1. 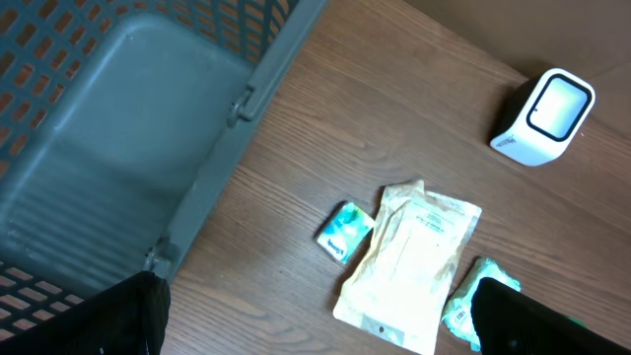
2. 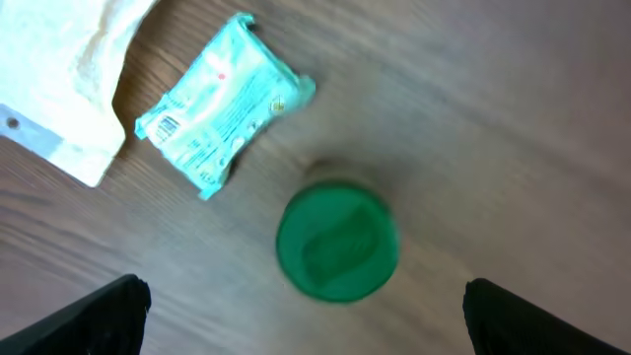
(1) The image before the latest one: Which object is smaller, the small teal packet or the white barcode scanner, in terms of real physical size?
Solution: The small teal packet
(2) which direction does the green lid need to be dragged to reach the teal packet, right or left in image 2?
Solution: Left
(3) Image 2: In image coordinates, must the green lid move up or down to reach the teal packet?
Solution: Up
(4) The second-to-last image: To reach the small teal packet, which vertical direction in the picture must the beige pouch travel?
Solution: Up
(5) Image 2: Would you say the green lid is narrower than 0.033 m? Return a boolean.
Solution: False
